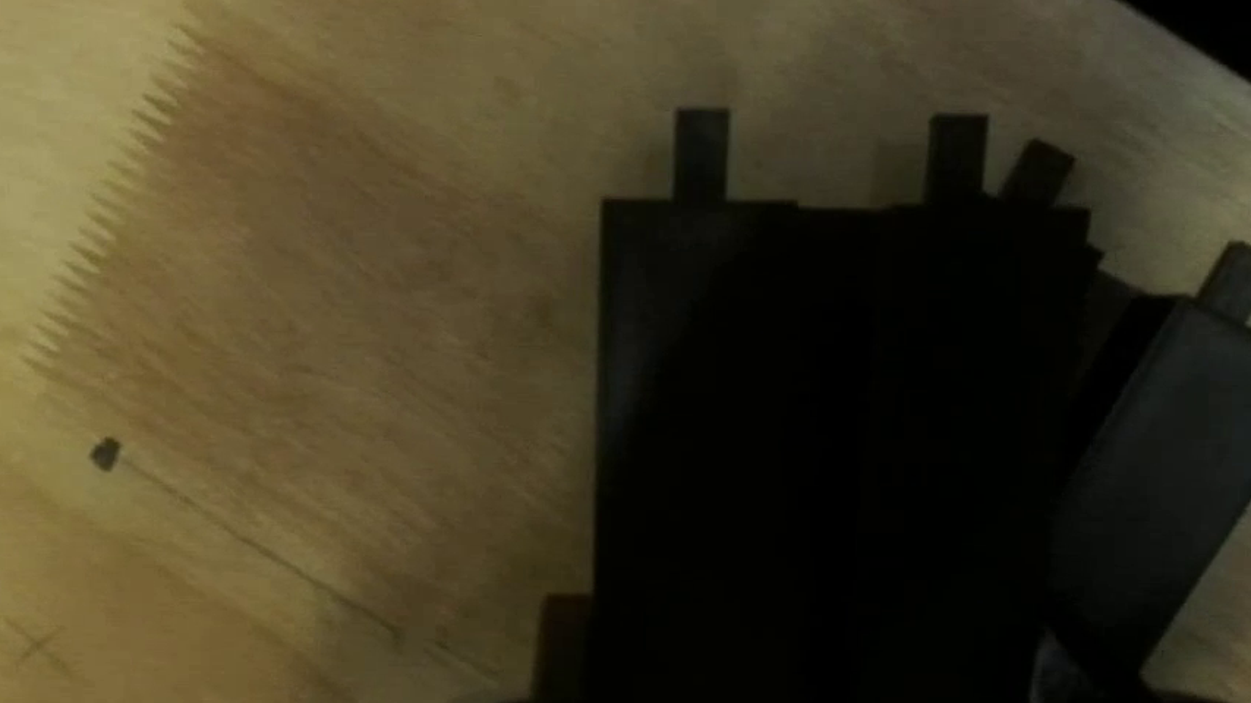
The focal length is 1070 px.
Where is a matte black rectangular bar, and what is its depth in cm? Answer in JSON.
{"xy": [1220, 397], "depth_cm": 15.6}
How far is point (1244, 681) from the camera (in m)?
0.181
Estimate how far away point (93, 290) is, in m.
0.188
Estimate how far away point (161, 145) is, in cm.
18.2
